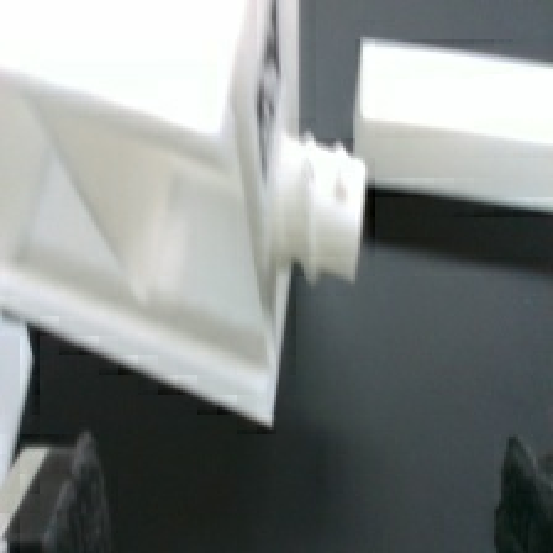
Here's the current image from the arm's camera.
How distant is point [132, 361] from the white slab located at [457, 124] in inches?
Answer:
6.0 inches
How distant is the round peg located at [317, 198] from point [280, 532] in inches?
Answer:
3.3 inches
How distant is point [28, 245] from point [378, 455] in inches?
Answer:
6.9 inches
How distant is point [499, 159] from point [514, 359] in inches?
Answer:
1.9 inches
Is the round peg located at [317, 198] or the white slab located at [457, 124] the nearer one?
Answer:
The round peg
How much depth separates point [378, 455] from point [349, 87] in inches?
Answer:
1.7 inches
